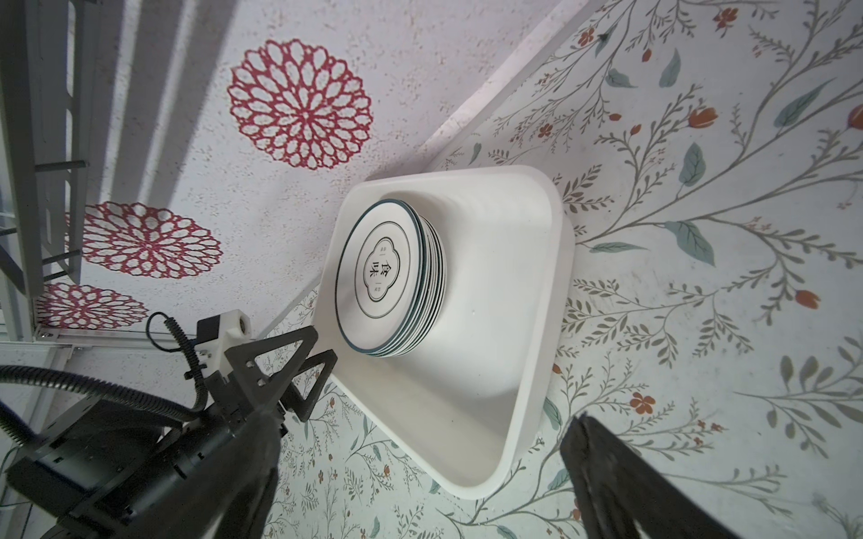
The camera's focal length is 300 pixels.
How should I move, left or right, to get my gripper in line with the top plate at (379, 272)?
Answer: Left
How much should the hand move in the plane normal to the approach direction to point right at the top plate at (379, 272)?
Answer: 6.9 cm left; 10.2 cm down
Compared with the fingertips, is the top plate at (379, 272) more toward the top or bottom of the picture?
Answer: Top
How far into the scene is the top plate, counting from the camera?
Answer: Roughly 40.5 cm
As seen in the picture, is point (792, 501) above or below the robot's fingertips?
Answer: Below
